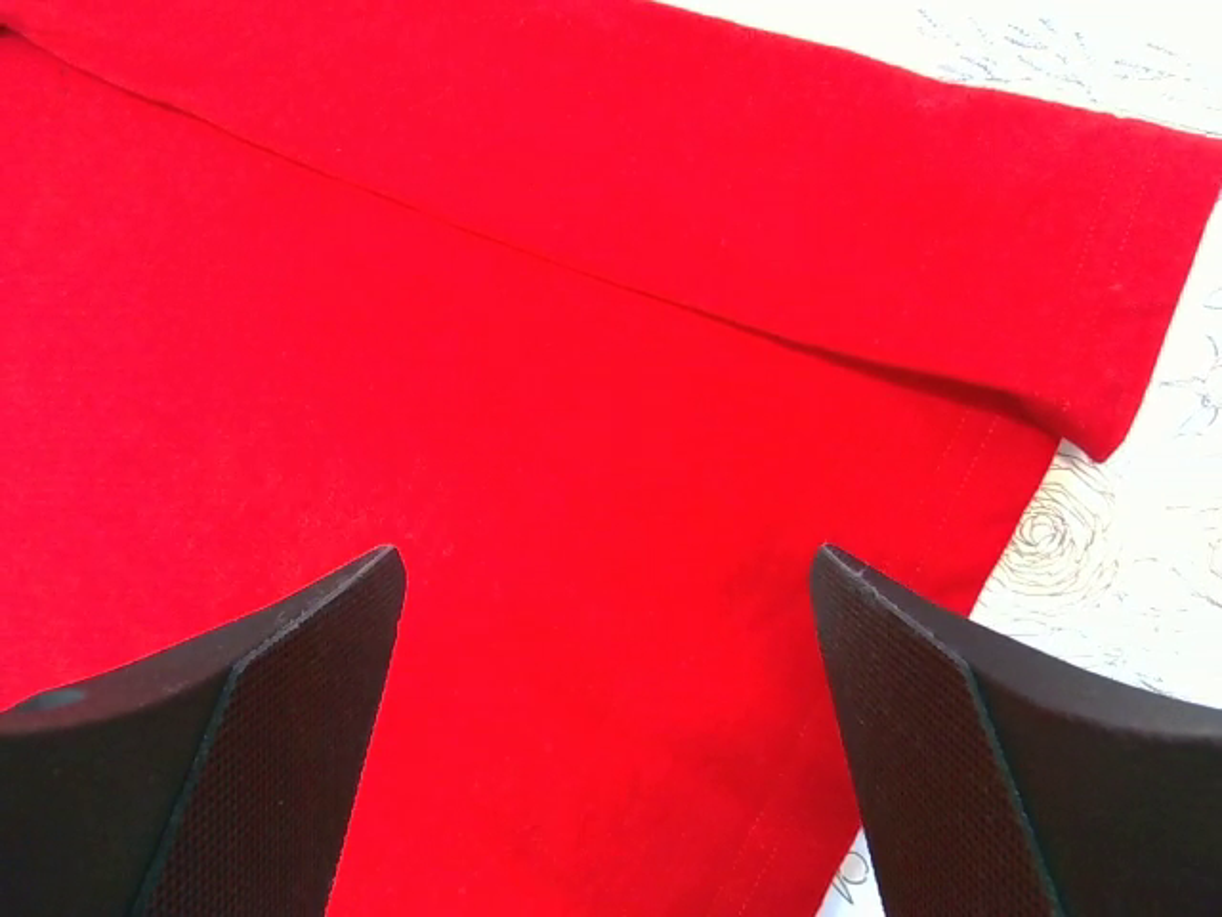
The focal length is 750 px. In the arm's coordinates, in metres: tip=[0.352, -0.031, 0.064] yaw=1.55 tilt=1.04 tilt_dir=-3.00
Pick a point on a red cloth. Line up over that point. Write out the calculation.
Red cloth: pixel (608, 306)
Spot straight below the gripper: (655, 567)
Offset right in the picture ≈ -0.012 m
Offset up in the picture ≈ 0.071 m
Picture right, in the arm's axes = (cos(yaw), sin(yaw)) = (cos(1.55), sin(1.55)) = (0.021, 1.000)
Picture up, in the arm's axes = (-sin(yaw), cos(yaw)) = (-1.000, 0.021)
Move = offset right * picture right + offset up * picture up = -0.012 * (0.021, 1.000) + 0.071 * (-1.000, 0.021) = (-0.071, -0.011) m
New position = tip + move = (0.352, -0.031) + (-0.071, -0.011) = (0.281, -0.042) m
Length of the move = sqrt((-0.071)^2 + (-0.011)^2) = 0.072 m
Lined up before moving (within 0.02 m)? 0.072 >= 0.02, so no
